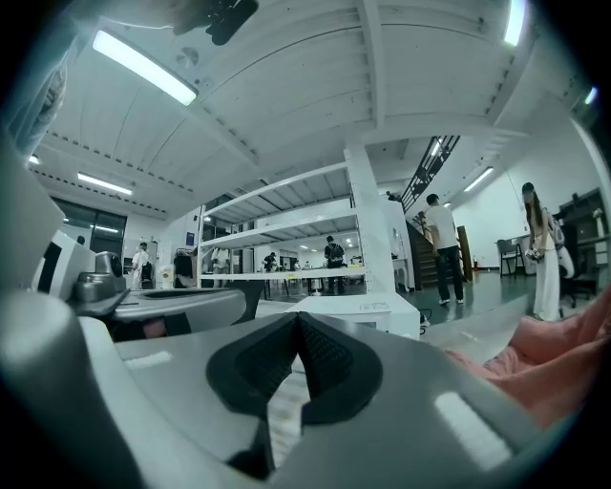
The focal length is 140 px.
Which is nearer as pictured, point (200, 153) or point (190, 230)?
point (200, 153)

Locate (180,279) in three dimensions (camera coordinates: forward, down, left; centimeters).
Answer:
(346.9, 112.5, 368.1)

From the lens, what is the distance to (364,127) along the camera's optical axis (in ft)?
4.983

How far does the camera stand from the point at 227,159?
2048mm

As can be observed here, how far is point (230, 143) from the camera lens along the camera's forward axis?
1.581 metres

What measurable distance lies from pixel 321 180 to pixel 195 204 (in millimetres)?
3241

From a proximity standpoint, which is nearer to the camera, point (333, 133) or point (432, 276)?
point (333, 133)

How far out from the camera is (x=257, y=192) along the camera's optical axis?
1373 millimetres

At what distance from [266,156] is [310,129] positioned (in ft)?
2.658

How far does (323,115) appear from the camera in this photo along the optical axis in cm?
147.8

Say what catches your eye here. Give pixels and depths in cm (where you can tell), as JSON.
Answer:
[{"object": "hall", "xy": [441, 244]}, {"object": "microwave", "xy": [368, 313], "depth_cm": 38.3}]

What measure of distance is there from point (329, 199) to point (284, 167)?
0.977 meters

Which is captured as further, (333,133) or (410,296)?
(410,296)

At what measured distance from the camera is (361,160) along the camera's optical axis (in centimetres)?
145.3

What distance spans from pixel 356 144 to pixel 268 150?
1.320 metres

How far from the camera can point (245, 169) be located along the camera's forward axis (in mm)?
2252

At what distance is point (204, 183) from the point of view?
100.22 inches

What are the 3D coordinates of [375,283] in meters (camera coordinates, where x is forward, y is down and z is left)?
(1.212, 0.379, -0.656)
